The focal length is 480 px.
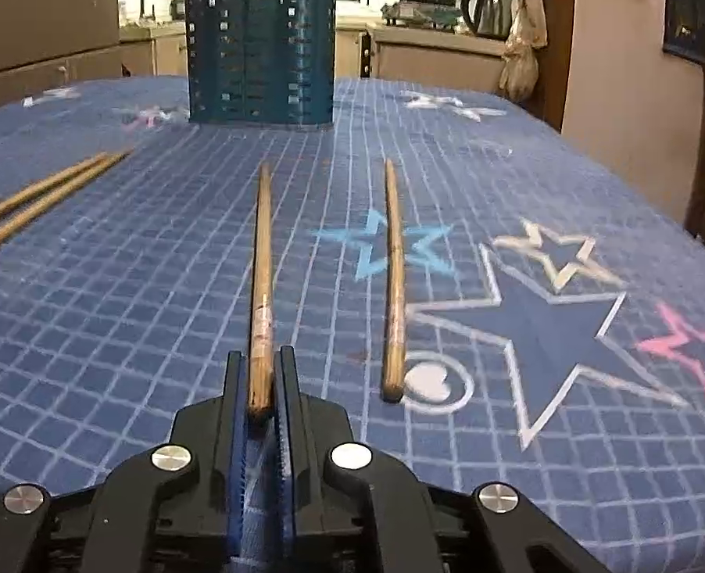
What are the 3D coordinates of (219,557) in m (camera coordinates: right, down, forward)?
(-0.019, 0.045, 0.067)

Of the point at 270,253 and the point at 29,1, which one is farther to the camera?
the point at 29,1

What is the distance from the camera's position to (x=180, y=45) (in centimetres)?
168.4

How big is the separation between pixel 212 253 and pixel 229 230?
0.027 m

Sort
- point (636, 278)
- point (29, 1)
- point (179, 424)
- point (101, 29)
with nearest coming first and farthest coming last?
point (179, 424)
point (636, 278)
point (29, 1)
point (101, 29)

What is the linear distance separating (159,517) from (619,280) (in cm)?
23.0

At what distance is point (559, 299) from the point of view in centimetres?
20.1

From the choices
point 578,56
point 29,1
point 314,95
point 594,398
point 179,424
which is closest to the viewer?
point 179,424

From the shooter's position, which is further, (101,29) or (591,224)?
(101,29)

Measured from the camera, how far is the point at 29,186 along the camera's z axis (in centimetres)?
26.8

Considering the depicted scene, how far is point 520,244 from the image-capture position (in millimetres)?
245

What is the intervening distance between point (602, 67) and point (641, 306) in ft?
4.485

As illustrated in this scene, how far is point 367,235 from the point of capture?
0.791 feet

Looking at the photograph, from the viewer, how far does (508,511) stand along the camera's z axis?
2.81 inches

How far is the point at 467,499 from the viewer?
78 mm

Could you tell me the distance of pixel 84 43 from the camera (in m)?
0.947

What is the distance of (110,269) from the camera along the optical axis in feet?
0.631

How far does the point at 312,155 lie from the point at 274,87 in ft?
0.335

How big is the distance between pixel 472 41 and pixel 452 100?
1.022m

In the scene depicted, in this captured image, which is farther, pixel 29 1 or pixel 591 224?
pixel 29 1

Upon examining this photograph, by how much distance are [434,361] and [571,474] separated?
0.062 metres

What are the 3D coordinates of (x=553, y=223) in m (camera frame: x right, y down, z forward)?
(0.124, -0.035, 0.274)

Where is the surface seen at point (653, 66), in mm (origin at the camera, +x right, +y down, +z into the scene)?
(1011, -645, 1208)
